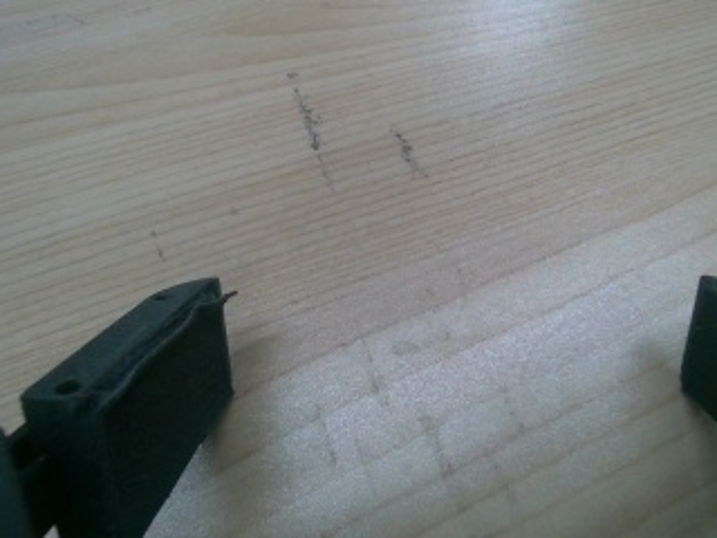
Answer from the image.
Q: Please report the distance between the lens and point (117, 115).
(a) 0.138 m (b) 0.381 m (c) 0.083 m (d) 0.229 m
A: (a) 0.138 m
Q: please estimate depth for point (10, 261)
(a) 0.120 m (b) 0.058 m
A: (a) 0.120 m
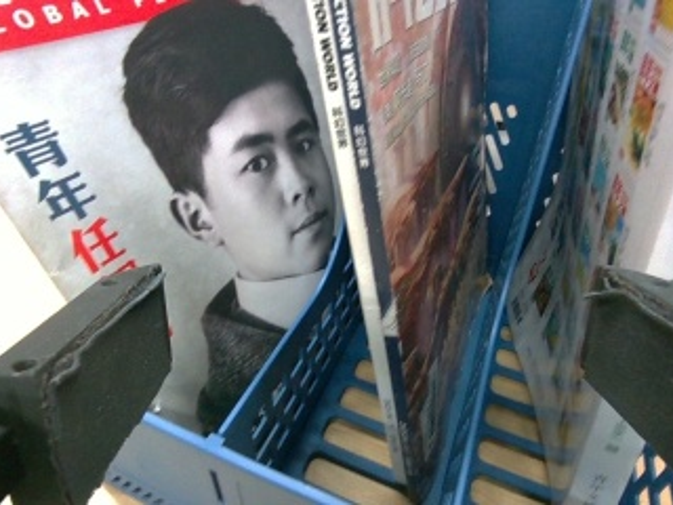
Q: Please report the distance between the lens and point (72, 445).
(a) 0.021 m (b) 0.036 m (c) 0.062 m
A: (c) 0.062 m
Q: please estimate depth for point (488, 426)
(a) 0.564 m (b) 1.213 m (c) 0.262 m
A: (c) 0.262 m
